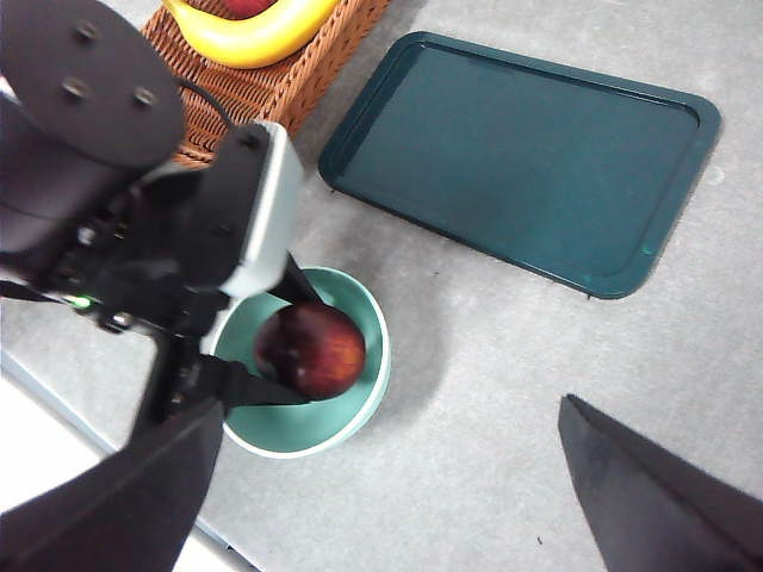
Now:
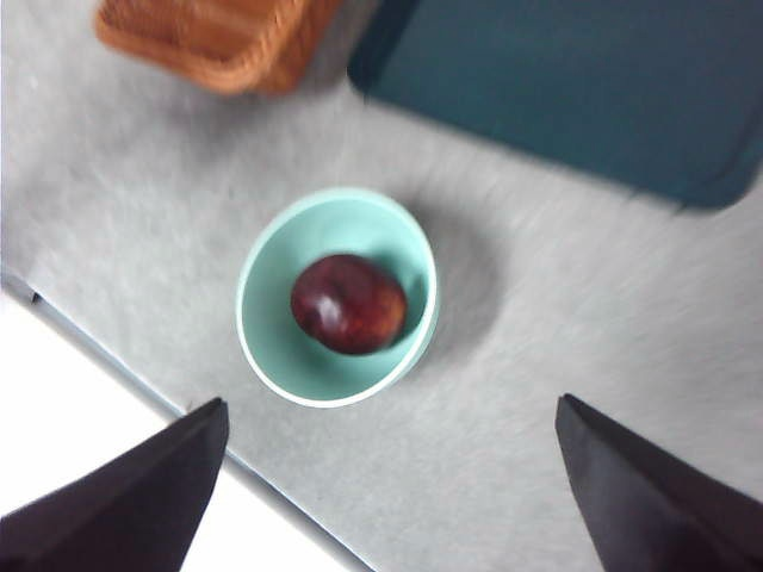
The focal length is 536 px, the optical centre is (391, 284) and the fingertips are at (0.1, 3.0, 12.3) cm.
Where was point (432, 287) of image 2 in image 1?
[384, 352]
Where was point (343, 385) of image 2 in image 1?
[299, 439]
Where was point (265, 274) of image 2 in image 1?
[233, 337]
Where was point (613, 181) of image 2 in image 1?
[537, 269]
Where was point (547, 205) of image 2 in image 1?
[484, 287]
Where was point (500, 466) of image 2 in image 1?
[437, 518]
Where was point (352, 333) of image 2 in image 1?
[315, 373]
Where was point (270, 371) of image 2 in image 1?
[230, 422]
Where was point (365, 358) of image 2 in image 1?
[322, 410]
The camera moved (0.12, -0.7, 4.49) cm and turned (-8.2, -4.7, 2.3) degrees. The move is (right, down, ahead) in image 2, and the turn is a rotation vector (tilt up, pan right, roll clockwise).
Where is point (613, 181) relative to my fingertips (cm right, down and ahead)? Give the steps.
In image 1: (537, 269)
Lens distortion: small
With the camera's turn undone = (537, 269) rotated by (8.2, 4.7, -2.3) degrees = (586, 183)
Shift in x = 586 − 613 = -27 px
Pixels from centre = 586 − 391 = 195 px
Depth = (focal length × move right − pixels from centre × move ahead) / shift = (536 × 0.12 − 195 × 4.49) / (-27) = (64.32 − 875.55) / (-27) = -811.23 / (-27) = 30.0 cm
Right of the camera = (x − centre x) × depth / focal length = (613 − 391) × 30.0 / 536 = 12.4 cm
Down from the camera = (y − centre y) × depth / focal length = (181 − 284) × 30.0 / 536 = -5.8 cm
Offset = (right, down, depth) − fingertips = (12.4, -5.8, 30.0) − (0.1, 3.0, 12.3) = (12.3, -8.8, 17.7) cm
Would closing now pinch that exact spot? no
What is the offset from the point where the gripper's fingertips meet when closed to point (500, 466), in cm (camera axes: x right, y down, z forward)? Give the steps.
In image 1: (437, 518)
Lens distortion: small
With the camera's turn undone = (437, 518) rotated by (8.2, 4.7, -2.3) degrees = (486, 431)
Shift in y = 431 − 466 = -35 px
Pixels from centre = 431 − 284 = 147 px
Depth = (focal length × move down − pixels from centre × move ahead) / shift = (536 × (-0.7) − 147 × 4.49) / (-35) = (-375.2 − 660.03) / (-35) = -1035.23 / (-35) = 29.6 cm
Right of the camera = (x − centre x) × depth / focal length = (500 − 391) × 29.6 / 536 = 6.0 cm
Down from the camera = (y − centre y) × depth / focal length = (466 − 284) × 29.6 / 536 = 10.1 cm
Offset = (right, down, depth) − fingertips = (6.0, 10.1, 29.6) − (0.1, 3.0, 12.3) = (5.9, 7.1, 17.3) cm
Would closing now pinch that exact spot? no
